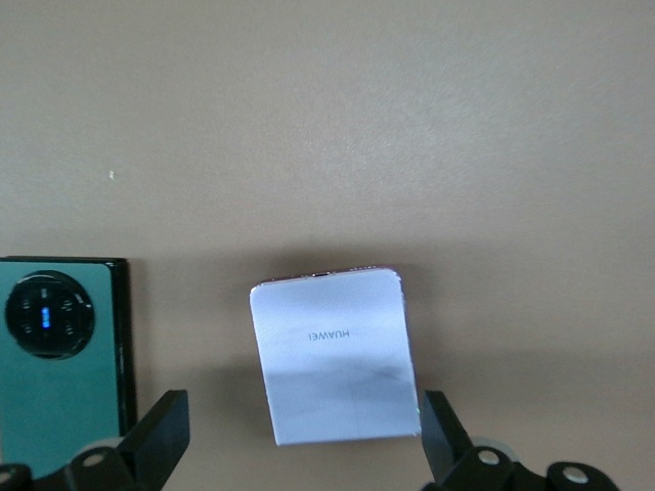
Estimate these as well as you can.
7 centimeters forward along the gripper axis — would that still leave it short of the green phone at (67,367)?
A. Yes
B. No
B.
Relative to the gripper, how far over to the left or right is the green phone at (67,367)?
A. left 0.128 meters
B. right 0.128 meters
A.
